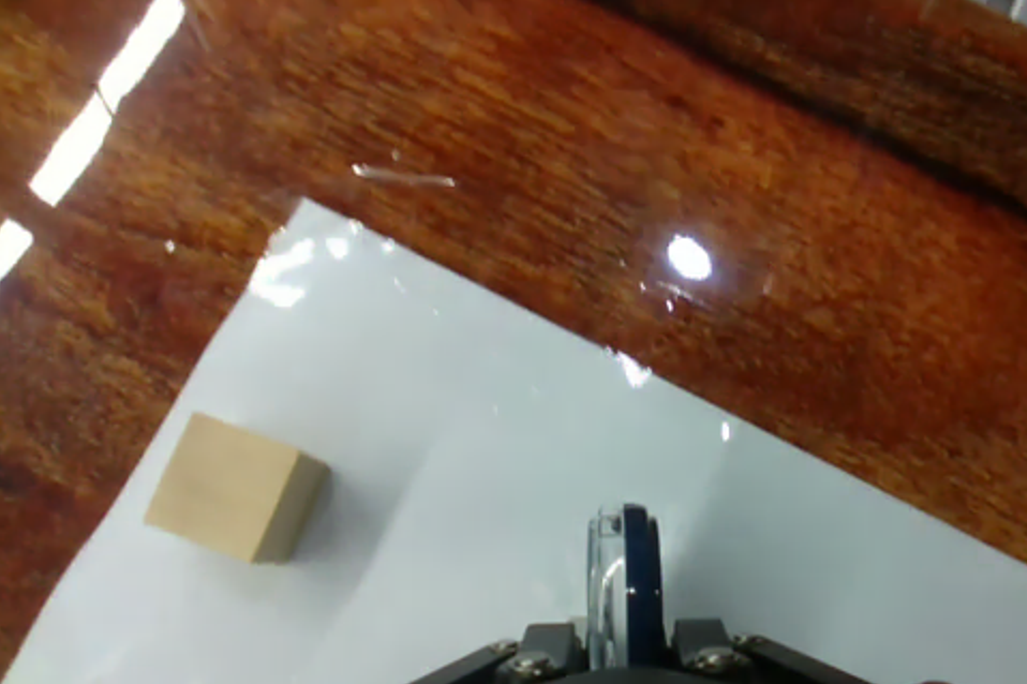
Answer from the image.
The tan cube @ column 241, row 481 is at a depth of 246 mm.
The true width of the tan cube @ column 241, row 481 is 38 mm.
